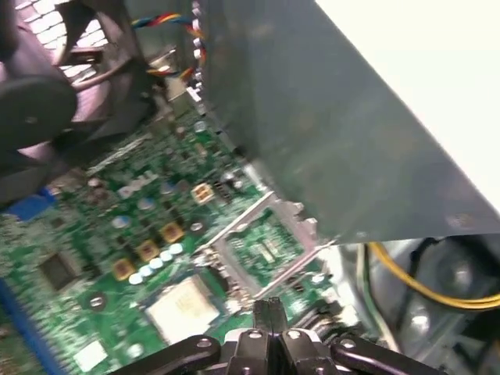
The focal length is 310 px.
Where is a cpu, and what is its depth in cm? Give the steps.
Position in the image: (183, 307)
Edge pixels: (158, 329), (212, 293)
Size in pixels = √((212 - 158)² + (329 - 293)²) = 65 px
Actual size ≈ 3.8 cm
Depth = focal length × actual size / size in pixels = 310 × 3.8 / 65 = 18.1 cm
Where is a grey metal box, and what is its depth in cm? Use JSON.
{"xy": [351, 117], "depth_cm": 10.3}
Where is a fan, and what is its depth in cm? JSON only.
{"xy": [47, 94], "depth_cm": 10.8}
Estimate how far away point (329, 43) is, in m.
0.091
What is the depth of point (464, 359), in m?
0.215
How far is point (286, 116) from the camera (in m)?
0.140
